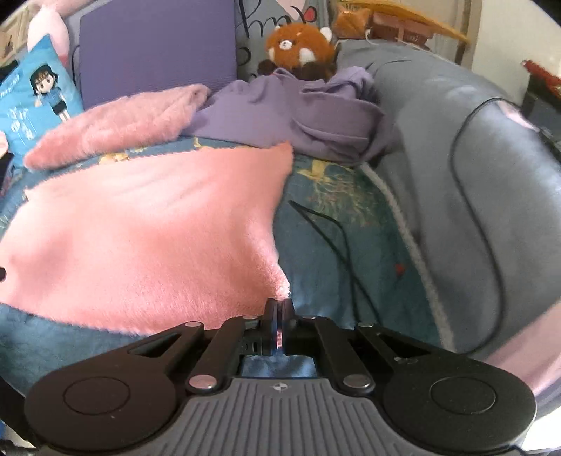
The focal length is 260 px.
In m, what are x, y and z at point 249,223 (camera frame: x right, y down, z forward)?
(-0.035, -0.023, 0.280)

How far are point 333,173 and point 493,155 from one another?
0.751ft

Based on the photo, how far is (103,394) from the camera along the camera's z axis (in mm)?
43

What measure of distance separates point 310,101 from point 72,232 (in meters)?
0.388

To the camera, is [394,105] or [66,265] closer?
[66,265]

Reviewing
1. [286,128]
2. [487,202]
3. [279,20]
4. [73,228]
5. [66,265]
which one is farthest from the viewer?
[279,20]

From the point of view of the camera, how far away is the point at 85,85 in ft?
1.672

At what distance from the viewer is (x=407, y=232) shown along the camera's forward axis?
0.269 m

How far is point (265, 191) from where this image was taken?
320 millimetres

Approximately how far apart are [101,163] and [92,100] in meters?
0.392

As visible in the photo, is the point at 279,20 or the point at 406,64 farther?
the point at 279,20

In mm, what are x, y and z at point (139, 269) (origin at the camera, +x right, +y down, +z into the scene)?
(-150, 25, 244)

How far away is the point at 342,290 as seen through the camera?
23.9 centimetres

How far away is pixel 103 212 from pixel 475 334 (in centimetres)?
44.1

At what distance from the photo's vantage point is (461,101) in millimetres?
201

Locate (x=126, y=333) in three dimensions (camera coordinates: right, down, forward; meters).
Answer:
(-0.146, 0.083, 0.203)

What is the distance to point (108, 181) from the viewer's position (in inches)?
13.47

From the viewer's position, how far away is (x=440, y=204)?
20.8 centimetres

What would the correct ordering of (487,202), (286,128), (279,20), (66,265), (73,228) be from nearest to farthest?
(487,202) → (66,265) → (73,228) → (286,128) → (279,20)

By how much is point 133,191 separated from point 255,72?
499 millimetres

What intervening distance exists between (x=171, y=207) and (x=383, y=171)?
11.43 inches

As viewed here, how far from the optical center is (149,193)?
0.321 metres

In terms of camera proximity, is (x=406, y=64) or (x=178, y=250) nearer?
(x=178, y=250)
